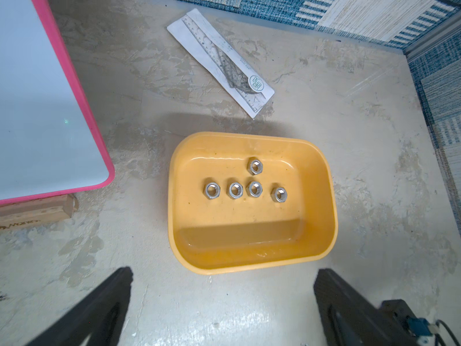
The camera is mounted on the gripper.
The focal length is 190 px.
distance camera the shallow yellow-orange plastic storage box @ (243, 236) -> The shallow yellow-orange plastic storage box @ (243, 236) has a depth from the camera of 11.9 inches.
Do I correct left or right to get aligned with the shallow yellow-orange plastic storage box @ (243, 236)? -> In the photo, the shallow yellow-orange plastic storage box @ (243, 236) is found to the right of the gripper.
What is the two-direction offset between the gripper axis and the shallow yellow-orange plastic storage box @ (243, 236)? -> The in-plane displacement from the gripper axis to the shallow yellow-orange plastic storage box @ (243, 236) amounts to 0.9 inches right and 5.4 inches down.
